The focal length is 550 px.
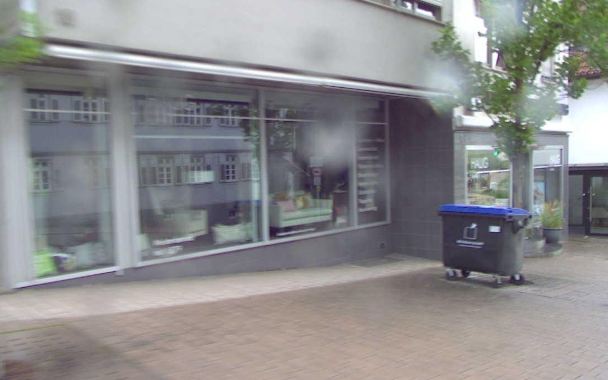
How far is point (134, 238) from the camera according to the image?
779 centimetres

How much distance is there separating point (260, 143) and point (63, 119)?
454 centimetres

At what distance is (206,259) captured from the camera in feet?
29.1

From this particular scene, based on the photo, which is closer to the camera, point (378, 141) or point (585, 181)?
point (378, 141)

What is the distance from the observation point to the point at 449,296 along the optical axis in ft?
27.3

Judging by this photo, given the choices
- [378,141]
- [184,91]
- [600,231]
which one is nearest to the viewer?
[184,91]

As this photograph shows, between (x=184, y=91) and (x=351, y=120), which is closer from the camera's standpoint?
(x=184, y=91)

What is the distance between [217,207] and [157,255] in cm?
525

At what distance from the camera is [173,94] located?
327 inches

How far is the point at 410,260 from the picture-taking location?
1199 cm

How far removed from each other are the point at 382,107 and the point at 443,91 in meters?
2.12

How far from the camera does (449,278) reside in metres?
10.0

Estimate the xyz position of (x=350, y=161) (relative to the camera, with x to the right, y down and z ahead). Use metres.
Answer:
(0.95, -0.57, 11.88)

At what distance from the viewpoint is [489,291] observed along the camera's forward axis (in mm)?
9048

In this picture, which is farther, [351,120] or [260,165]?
[351,120]

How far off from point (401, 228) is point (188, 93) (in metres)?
6.55

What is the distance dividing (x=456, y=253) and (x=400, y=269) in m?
1.21

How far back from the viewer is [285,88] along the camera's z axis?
10.2 m

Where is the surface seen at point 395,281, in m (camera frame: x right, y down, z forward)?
(1.49, 1.48, 9.52)

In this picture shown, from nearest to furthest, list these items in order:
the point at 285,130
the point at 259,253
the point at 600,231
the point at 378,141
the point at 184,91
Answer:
1. the point at 184,91
2. the point at 259,253
3. the point at 285,130
4. the point at 378,141
5. the point at 600,231

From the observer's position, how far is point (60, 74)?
23.3ft

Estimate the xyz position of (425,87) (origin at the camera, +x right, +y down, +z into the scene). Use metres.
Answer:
(2.34, -1.94, 11.41)

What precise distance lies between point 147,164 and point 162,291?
9.94ft
